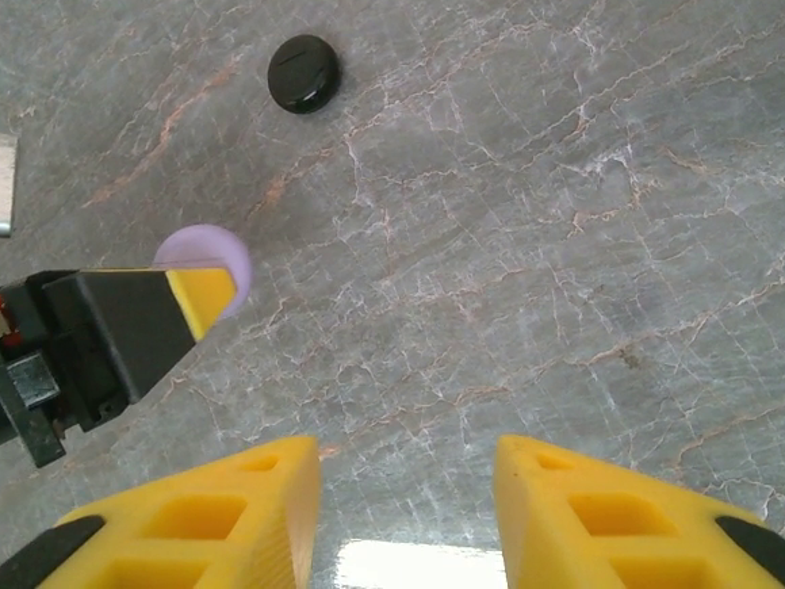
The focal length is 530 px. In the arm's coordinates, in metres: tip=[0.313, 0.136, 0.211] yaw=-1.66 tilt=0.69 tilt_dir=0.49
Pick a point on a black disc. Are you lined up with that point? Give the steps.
Black disc: pixel (305, 67)
Where the gripper would land, going straight down: (563, 365)
Error right in the picture ≈ -0.145 m
Error up in the picture ≈ 0.179 m
Picture right, in the arm's axes = (cos(yaw), sin(yaw)) = (cos(-1.66), sin(-1.66)) = (-0.089, -0.996)
Picture up, in the arm's axes = (-sin(yaw), cos(yaw)) = (0.996, -0.089)
Move = error right × picture right + error up × picture up = -0.145 × (-0.089, -0.996) + 0.179 × (0.996, -0.089) = (0.191, 0.128) m
Goal = tip + move = (0.313, 0.136) + (0.191, 0.128) = (0.504, 0.264) m
Length of the move = √(0.191² + 0.128²) = 0.230 m
Lined up (within 0.02 m)? 0.230 ≥ 0.02, so no
